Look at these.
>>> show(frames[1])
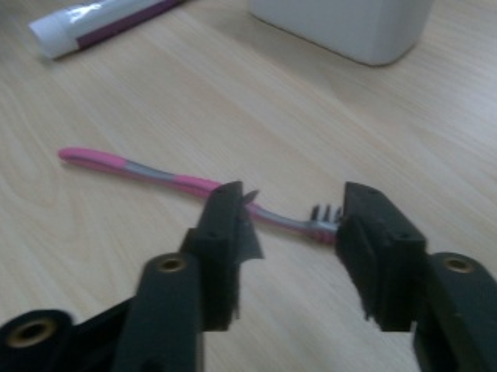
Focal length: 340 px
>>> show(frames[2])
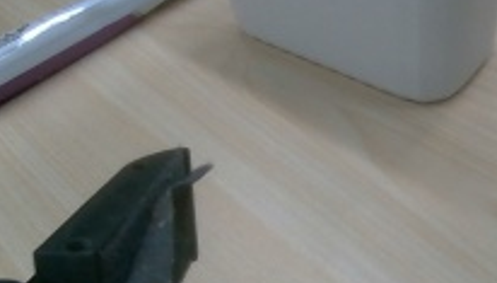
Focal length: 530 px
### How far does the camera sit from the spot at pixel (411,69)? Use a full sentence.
The distance from the camera to the spot at pixel (411,69) is 232 millimetres.

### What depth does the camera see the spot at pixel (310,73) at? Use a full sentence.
The distance from the camera to the spot at pixel (310,73) is 279 millimetres.

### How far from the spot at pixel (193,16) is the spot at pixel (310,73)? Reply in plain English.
Straight-line distance, the spot at pixel (310,73) to the spot at pixel (193,16): 98 millimetres.

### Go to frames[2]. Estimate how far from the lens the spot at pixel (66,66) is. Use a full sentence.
Seen from the camera, the spot at pixel (66,66) lies at a depth of 325 millimetres.

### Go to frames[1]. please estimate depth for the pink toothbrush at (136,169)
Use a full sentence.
The distance from the camera to the pink toothbrush at (136,169) is 198 millimetres.

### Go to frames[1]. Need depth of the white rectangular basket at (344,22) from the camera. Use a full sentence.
Relative to the camera, the white rectangular basket at (344,22) sits at a depth of 233 millimetres.

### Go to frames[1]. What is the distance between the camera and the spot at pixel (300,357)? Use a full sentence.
By my estimate, the spot at pixel (300,357) is 141 millimetres from the camera.

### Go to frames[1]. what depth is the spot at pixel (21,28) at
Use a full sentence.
Measured from the camera, the spot at pixel (21,28) is 311 millimetres away.

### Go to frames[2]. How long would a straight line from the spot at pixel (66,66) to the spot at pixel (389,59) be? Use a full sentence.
The spot at pixel (389,59) lies at a distance from the spot at pixel (66,66) of about 191 millimetres.

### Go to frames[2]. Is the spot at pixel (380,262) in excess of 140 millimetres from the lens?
Yes.

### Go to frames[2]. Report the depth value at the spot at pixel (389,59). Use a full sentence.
By my estimate, the spot at pixel (389,59) is 238 millimetres from the camera.

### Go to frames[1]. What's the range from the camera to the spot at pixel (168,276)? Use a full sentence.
The spot at pixel (168,276) is at a depth of 66 millimetres.

